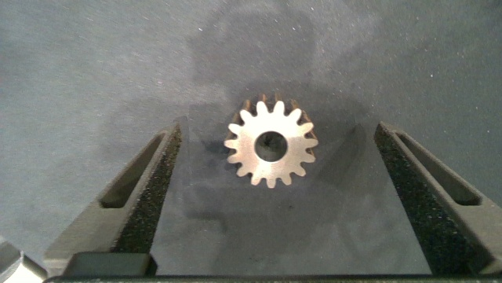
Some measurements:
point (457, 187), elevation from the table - 5.7 cm.
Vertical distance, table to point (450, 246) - 7.1 cm.
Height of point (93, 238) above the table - 8.0 cm.
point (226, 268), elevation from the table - 0.0 cm.
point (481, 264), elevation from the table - 8.0 cm.
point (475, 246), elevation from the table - 7.8 cm.
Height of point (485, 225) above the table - 7.3 cm.
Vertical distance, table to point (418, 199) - 5.3 cm.
